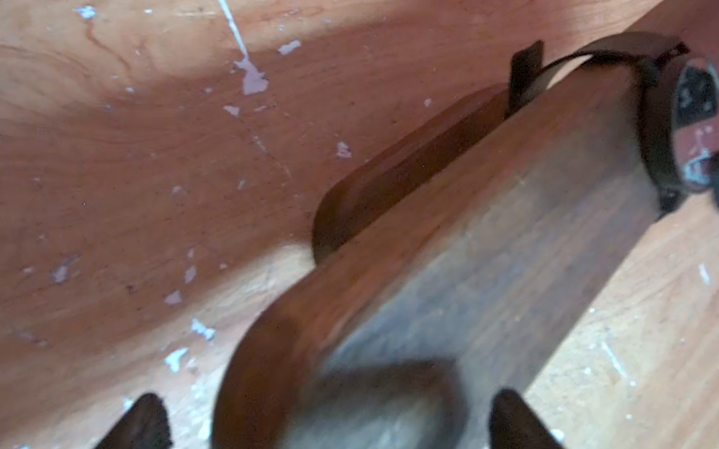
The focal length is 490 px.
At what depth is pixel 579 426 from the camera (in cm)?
25.0

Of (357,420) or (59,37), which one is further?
(59,37)

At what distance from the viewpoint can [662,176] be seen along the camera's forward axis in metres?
0.148

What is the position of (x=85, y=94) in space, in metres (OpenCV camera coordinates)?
(-0.086, -0.038, 0.142)

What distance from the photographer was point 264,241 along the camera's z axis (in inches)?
6.77

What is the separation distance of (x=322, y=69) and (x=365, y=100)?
0.022 metres

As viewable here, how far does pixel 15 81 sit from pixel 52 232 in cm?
4.3

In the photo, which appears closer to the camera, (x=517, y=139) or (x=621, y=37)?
(x=517, y=139)

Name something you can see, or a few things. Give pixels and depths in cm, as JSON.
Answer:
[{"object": "watch", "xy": [676, 116], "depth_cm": 14.2}]

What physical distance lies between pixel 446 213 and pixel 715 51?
13.4 centimetres

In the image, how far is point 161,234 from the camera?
6.04 inches

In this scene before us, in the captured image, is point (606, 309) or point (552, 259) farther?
point (606, 309)

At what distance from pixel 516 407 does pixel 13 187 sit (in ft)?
0.449

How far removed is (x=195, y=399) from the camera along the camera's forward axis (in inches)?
6.21

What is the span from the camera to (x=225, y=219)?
16.5 centimetres

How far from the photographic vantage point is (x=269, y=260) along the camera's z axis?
6.80 inches

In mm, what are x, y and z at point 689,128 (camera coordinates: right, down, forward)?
(95, -27, 146)

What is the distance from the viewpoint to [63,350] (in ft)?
0.454
